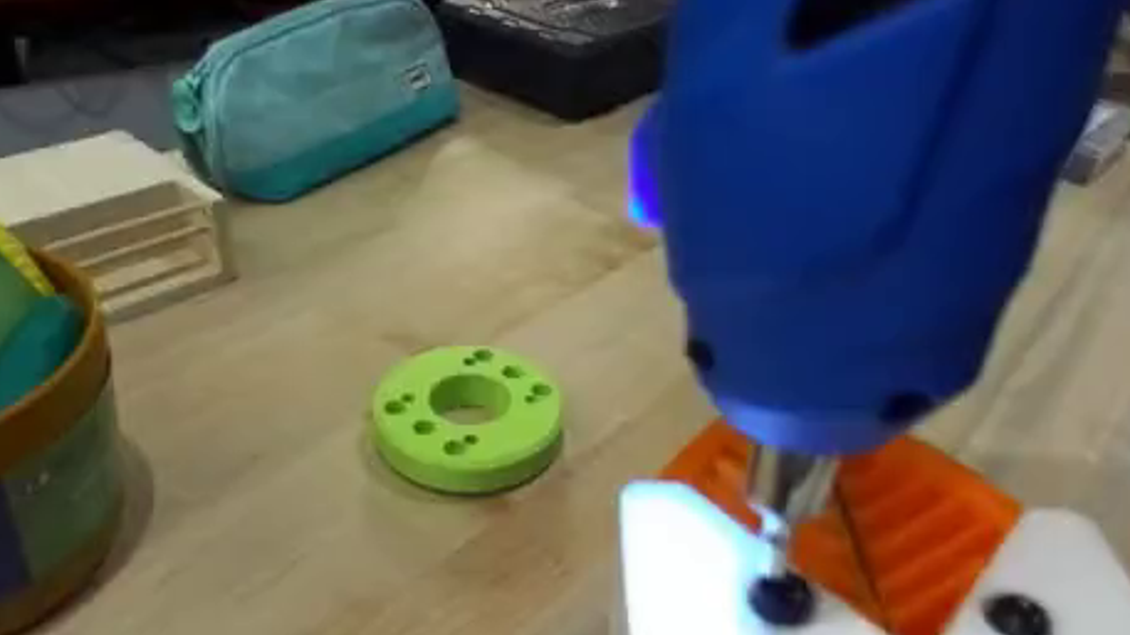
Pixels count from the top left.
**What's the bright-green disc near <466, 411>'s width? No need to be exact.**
8 cm wide.

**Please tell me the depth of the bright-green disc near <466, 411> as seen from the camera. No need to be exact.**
The camera is 43 cm from the bright-green disc near <466, 411>.

